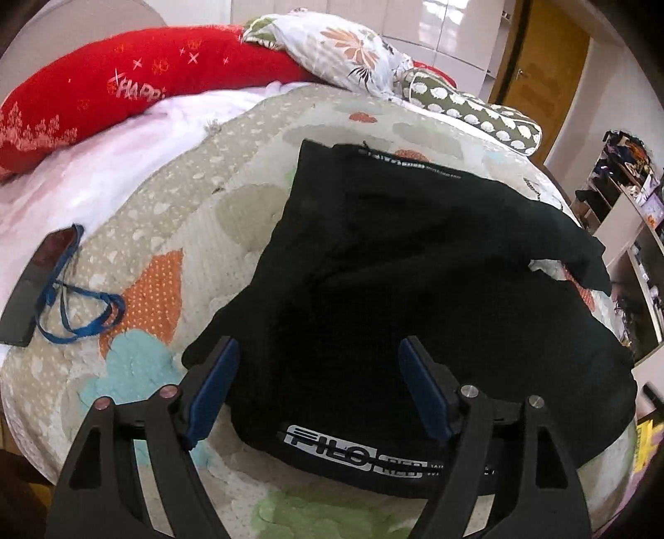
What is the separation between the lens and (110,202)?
213mm

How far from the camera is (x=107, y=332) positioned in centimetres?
12.7

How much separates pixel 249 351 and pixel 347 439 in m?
0.068

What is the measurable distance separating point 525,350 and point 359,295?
0.437 feet

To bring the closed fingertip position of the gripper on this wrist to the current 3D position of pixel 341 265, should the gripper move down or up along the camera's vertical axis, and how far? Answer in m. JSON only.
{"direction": "up", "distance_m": 0.039}

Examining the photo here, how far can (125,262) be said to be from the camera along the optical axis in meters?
0.168

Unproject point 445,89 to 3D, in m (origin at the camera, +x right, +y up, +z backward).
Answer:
(0.313, 0.450, -0.457)

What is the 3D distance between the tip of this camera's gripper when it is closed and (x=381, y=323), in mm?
40

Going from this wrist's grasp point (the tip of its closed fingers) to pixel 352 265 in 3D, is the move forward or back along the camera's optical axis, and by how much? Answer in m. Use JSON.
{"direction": "forward", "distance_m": 0.039}

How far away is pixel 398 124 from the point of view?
1.193 feet

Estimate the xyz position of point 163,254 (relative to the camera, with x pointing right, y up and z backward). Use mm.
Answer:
(-124, 13, -176)

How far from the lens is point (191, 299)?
15.7 centimetres

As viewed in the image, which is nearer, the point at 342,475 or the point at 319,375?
the point at 342,475

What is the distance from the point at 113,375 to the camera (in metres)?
0.112

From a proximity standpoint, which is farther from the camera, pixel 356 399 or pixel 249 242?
pixel 249 242

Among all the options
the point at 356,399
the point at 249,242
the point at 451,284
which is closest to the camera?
the point at 356,399

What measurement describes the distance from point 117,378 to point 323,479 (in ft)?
0.443

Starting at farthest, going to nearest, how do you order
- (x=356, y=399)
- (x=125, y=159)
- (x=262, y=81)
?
(x=262, y=81), (x=125, y=159), (x=356, y=399)

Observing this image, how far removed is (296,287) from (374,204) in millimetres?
110

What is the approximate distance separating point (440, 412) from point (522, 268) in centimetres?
19.2

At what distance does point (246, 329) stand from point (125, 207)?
20.8 centimetres

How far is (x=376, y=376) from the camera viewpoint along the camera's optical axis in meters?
0.128

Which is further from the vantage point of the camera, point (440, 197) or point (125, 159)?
point (125, 159)

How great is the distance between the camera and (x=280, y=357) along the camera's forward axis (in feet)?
0.421

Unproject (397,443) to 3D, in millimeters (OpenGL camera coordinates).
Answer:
(40, -87, -105)

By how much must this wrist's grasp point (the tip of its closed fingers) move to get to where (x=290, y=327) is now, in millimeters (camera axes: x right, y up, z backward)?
(-16, 4, -7)

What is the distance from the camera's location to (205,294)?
0.161m
